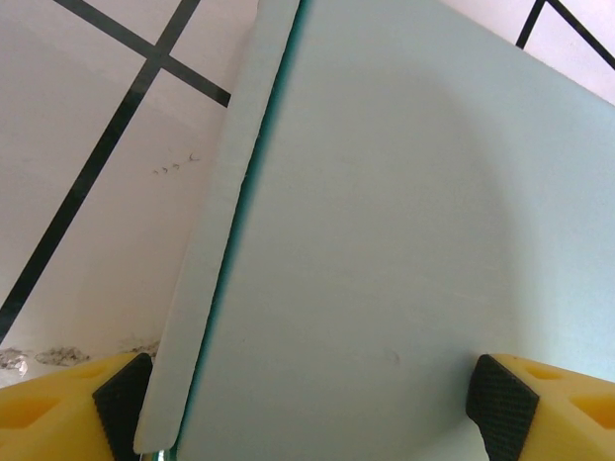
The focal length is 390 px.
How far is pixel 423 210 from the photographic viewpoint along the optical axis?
0.305 feet

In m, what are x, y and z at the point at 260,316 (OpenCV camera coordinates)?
(-0.009, 0.017, 0.079)

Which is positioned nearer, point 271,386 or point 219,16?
point 271,386

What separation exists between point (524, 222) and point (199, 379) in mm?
88

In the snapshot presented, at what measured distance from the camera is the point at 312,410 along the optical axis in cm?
8.2

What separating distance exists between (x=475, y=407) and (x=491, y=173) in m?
0.059

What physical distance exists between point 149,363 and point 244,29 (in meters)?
0.092

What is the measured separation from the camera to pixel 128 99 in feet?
0.329

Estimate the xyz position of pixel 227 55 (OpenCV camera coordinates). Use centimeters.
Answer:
(-2.2, -4.8, 10.8)

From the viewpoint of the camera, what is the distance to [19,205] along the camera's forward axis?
94 millimetres

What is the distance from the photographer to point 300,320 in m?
0.082

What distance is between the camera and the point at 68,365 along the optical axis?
0.099 m

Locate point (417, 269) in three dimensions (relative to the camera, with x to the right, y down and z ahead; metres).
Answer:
(0.025, 0.009, 0.090)

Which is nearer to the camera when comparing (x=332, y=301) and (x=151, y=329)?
(x=332, y=301)

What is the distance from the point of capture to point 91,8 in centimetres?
9.6

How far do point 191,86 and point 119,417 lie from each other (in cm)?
8.2

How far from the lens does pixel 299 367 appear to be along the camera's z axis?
0.266 ft

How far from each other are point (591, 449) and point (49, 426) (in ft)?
0.269

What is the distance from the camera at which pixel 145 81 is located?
0.101m

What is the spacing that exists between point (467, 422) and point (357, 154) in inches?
2.75
